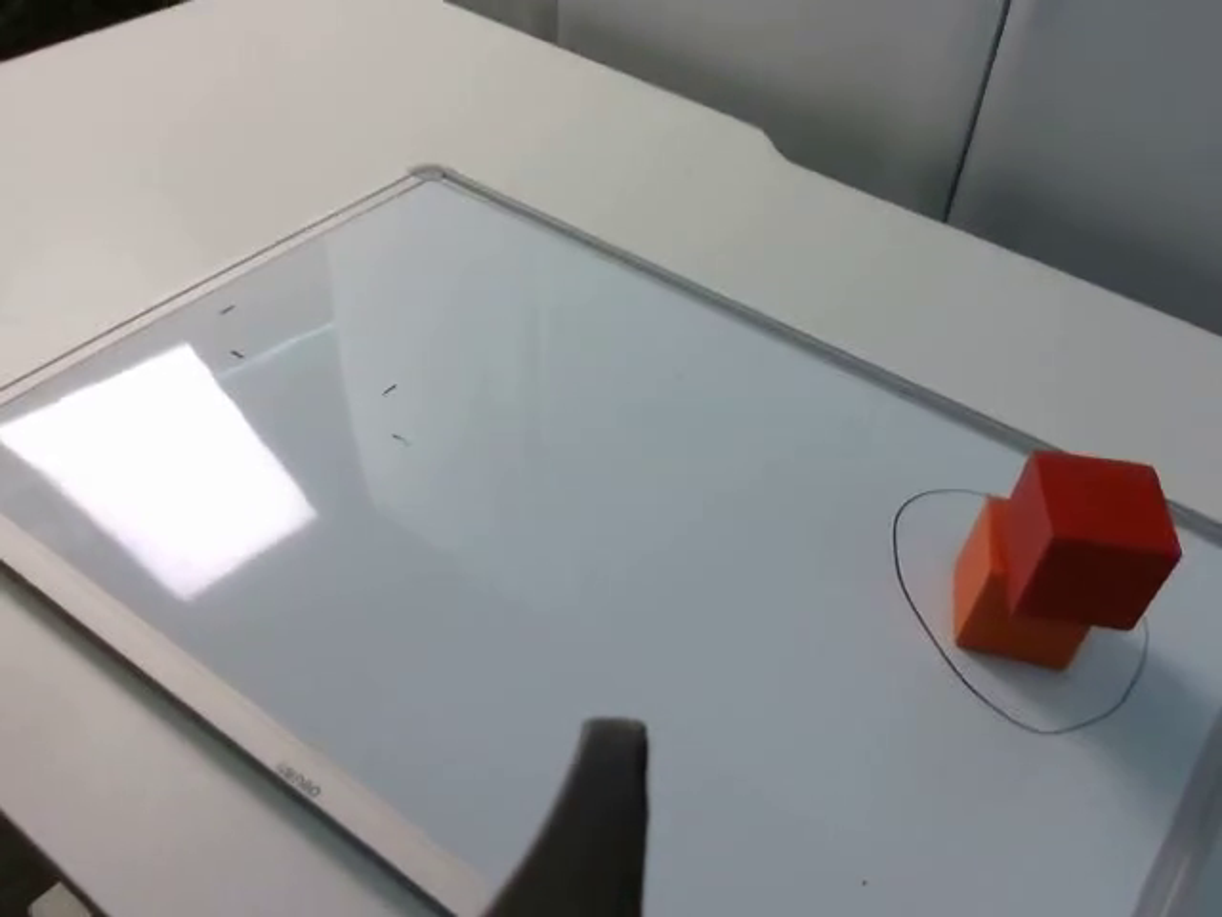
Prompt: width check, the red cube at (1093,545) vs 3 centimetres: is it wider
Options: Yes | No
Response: Yes

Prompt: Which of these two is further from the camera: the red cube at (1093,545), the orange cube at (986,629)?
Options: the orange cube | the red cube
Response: the orange cube

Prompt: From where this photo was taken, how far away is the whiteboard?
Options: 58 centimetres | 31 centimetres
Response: 58 centimetres

